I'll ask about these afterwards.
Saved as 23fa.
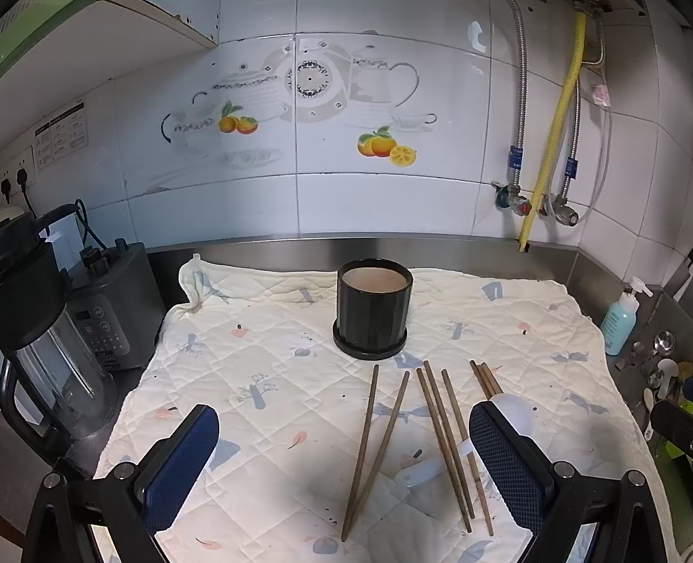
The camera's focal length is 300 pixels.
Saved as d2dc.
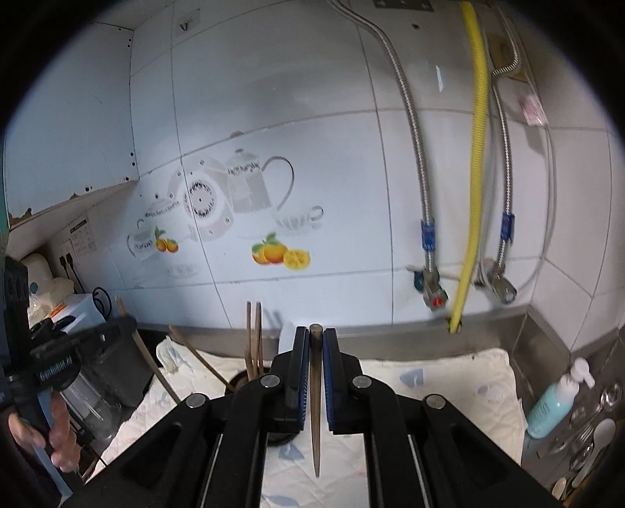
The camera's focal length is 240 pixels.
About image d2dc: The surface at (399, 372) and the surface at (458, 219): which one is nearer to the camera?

The surface at (458, 219), I think.

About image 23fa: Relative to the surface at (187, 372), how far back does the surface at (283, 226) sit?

The gap is 0.143 meters.

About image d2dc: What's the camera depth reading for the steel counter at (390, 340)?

Approximately 0.410 meters.

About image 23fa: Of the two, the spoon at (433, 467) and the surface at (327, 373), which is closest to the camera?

The spoon at (433, 467) is in front.

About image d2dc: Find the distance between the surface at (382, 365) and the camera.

It's 0.418 meters away.

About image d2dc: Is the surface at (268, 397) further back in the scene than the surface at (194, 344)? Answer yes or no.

No

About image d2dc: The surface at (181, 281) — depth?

Close to 0.460 meters.

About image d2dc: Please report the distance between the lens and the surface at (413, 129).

Around 0.245 meters.

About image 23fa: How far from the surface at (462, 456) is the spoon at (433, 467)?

Approximately 0.039 meters.

